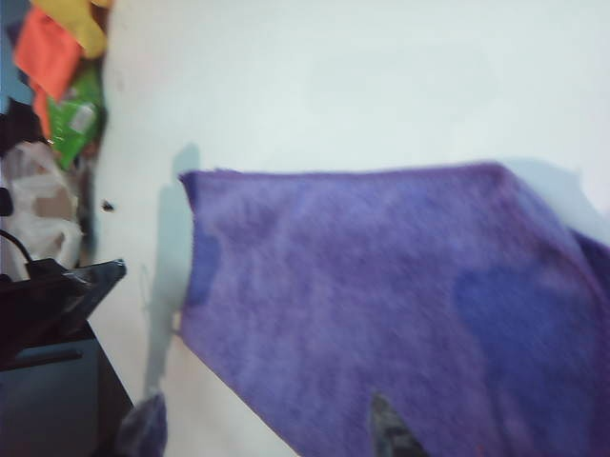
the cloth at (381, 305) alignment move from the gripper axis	Right 0.039 m / down 0.050 m.
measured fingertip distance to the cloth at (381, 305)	0.107 m.
